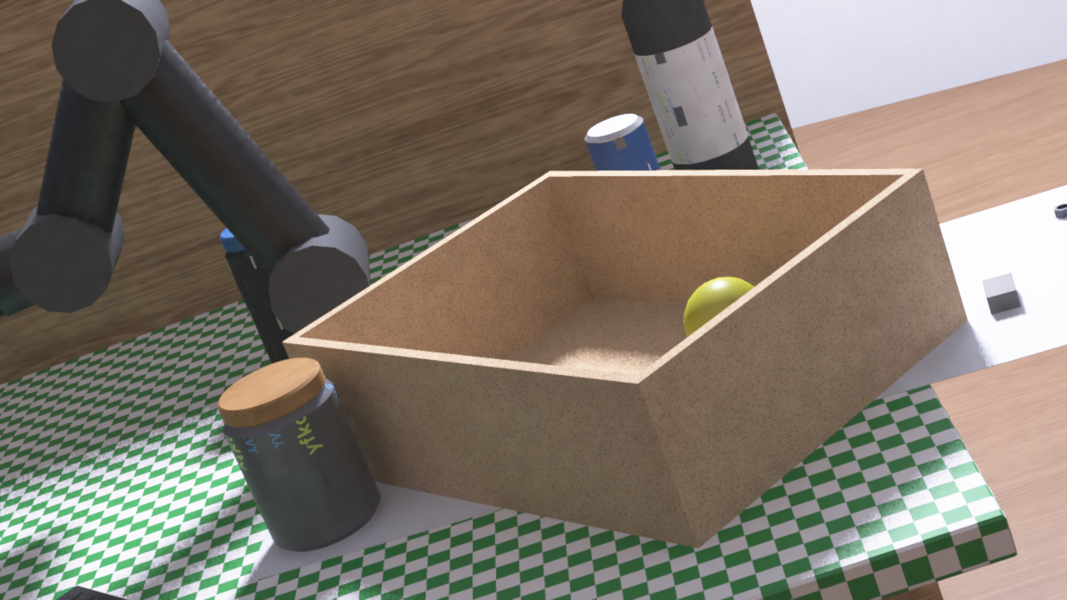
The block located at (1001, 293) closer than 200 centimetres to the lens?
yes

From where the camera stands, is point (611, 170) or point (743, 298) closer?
point (743, 298)

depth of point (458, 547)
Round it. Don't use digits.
one hundred thirty-four centimetres

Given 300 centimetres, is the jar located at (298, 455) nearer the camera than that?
yes

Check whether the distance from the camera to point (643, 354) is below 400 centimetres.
yes

